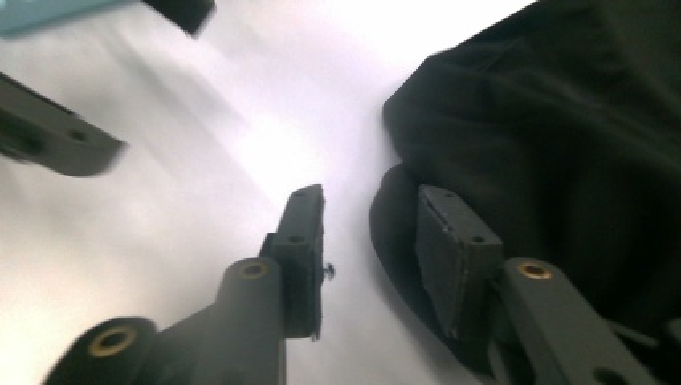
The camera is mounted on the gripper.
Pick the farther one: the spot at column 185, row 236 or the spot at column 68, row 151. the spot at column 185, row 236
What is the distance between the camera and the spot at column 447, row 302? approx. 7.7 cm
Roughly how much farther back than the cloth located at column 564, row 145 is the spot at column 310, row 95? approx. 2.7 cm
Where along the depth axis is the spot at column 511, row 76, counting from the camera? approx. 18.8 cm
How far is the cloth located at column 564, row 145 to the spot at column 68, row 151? approx. 19.2 cm
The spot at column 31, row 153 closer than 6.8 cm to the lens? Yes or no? no
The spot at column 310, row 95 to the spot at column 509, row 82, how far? approx. 10.6 cm
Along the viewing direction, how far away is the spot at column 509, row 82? approx. 18.3 cm
